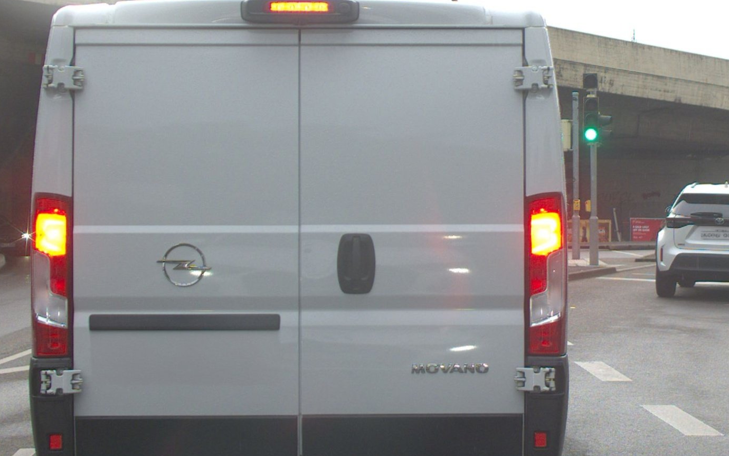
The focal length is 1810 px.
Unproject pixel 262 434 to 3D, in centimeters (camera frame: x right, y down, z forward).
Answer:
(-38, 75, 667)

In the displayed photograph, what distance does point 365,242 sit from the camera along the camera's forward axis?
6.68 metres

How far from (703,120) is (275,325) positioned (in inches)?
2378

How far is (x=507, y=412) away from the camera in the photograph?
261 inches

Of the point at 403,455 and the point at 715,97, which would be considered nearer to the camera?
the point at 403,455

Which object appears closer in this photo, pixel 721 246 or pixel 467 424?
pixel 467 424

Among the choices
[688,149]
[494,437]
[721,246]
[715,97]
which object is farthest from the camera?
[688,149]

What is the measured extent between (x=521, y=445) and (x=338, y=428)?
67 centimetres

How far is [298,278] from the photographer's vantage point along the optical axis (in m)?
6.71

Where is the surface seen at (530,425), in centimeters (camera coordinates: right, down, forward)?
(61, 72, 668)

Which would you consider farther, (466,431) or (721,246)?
(721,246)

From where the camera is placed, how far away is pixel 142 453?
21.7 feet

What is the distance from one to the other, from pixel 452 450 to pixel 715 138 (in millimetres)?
61147

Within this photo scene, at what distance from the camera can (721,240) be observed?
77.3 ft

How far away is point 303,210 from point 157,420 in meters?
0.94

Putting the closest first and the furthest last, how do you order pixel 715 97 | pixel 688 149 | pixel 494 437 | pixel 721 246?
pixel 494 437
pixel 721 246
pixel 715 97
pixel 688 149

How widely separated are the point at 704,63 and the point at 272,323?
5536cm

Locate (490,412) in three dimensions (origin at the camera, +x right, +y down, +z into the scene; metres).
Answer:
(0.47, 0.68, 6.73)

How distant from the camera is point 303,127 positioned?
668 cm

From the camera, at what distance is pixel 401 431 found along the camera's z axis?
6657 millimetres

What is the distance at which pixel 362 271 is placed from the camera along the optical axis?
21.9 ft

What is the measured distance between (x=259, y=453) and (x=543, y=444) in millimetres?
1035

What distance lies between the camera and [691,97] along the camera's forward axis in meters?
59.8
